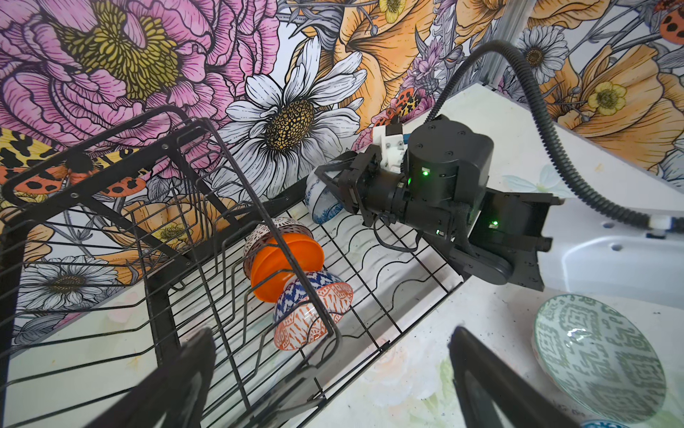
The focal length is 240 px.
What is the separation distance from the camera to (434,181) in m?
0.223

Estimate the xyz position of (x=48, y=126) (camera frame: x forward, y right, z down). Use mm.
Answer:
(268, -319, -83)

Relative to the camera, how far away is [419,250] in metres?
0.395

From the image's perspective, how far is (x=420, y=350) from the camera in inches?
13.39

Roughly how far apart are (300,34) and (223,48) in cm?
11.0

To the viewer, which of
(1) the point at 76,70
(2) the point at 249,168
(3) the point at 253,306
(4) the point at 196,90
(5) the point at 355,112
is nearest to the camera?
(1) the point at 76,70

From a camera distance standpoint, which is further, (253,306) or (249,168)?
(249,168)

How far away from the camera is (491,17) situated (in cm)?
53.9

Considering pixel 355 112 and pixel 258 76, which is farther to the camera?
pixel 355 112

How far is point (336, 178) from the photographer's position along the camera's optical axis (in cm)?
35.1

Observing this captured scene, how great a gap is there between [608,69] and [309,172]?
2.060ft

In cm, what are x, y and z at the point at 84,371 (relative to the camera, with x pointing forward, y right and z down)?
(38.1, -39.4, 24.6)

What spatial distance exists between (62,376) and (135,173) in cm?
33.1

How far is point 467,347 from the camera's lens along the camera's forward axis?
3.40 inches

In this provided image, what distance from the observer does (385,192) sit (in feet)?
0.977

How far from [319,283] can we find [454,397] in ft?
0.732

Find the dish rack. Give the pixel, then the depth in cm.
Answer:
[163, 315], 37.7 cm

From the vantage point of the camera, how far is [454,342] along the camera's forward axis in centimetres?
9.6
